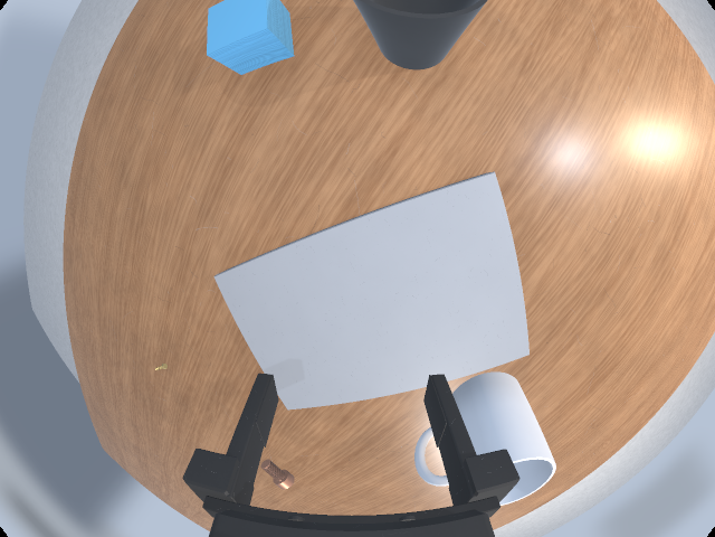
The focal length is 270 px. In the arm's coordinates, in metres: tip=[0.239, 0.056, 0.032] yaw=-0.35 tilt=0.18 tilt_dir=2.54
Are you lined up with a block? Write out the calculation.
Block: at (249, 34)
Where the gripper would land: (370, 316)
Offset right in the picture: about -0.087 m
Offset up in the picture: about 0.220 m
Picture right, in the arm's axes = (cos(yaw), sin(yaw)) = (cos(-0.35), sin(-0.35)) = (0.939, -0.343)
Picture up, in the arm's axes = (-sin(yaw), cos(yaw)) = (0.343, 0.939)
Move = offset right * picture right + offset up * picture up = -0.087 * (0.939, -0.343) + 0.220 * (0.343, 0.939) = (-0.006, 0.236) m
Goal = tip + move = (0.239, 0.056) + (-0.006, 0.236) = (0.233, 0.292) m
Length of the move = sqrt((-0.006)^2 + 0.236^2) = 0.236 m
Lined up (within 0.02 m)? 0.236 >= 0.02, so no
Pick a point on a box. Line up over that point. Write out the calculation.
Box: at (385, 299)
Where the gripper would land: (370, 316)
Offset right in the picture: about 0.011 m
Offset up in the picture: about 0.016 m
Picture right, in the arm's axes = (cos(yaw), sin(yaw)) = (cos(-0.35), sin(-0.35)) = (0.939, -0.343)
Picture up, in the arm's axes = (-sin(yaw), cos(yaw)) = (0.343, 0.939)
Move = offset right * picture right + offset up * picture up = 0.011 * (0.939, -0.343) + 0.016 * (0.343, 0.939) = (0.016, 0.011) m
Goal = tip + move = (0.239, 0.056) + (0.016, 0.011) = (0.255, 0.067) m
Length of the move = sqrt(0.016^2 + 0.011^2) = 0.019 m
Already lined up (within 0.02 m)? 0.019 < 0.02, so yes
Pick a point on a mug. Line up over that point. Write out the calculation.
Mug: at (498, 427)
Where the gripper would land: (370, 316)
Offset right in the picture: about 0.112 m
Offset up in the picture: about -0.070 m
Picture right, in the arm's axes = (cos(yaw), sin(yaw)) = (cos(-0.35), sin(-0.35)) = (0.939, -0.343)
Picture up, in the arm's axes = (-sin(yaw), cos(yaw)) = (0.343, 0.939)
Move = offset right * picture right + offset up * picture up = 0.112 * (0.939, -0.343) + (-0.070) * (0.343, 0.939) = (0.081, -0.104) m
Goal = tip + move = (0.239, 0.056) + (0.081, -0.104) = (0.320, -0.048) m
Length of the move = sqrt(0.081^2 + (-0.104)^2) = 0.132 m
Already lined up (within 0.02 m)? 0.132 >= 0.02, so no
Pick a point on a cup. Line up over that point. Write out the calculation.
Cup: at (417, 31)
Where the gripper would land: (370, 316)
Offset right in the picture: about 0.028 m
Offset up in the picture: about 0.190 m
Picture right, in the arm's axes = (cos(yaw), sin(yaw)) = (cos(-0.35), sin(-0.35)) = (0.939, -0.343)
Picture up, in the arm's axes = (-sin(yaw), cos(yaw)) = (0.343, 0.939)
Move = offset right * picture right + offset up * picture up = 0.028 * (0.939, -0.343) + 0.190 * (0.343, 0.939) = (0.091, 0.169) m
Goal = tip + move = (0.239, 0.056) + (0.091, 0.169) = (0.330, 0.225) m
Length of the move = sqrt(0.091^2 + 0.169^2) = 0.192 m
Already lined up (within 0.02 m)? 0.192 >= 0.02, so no
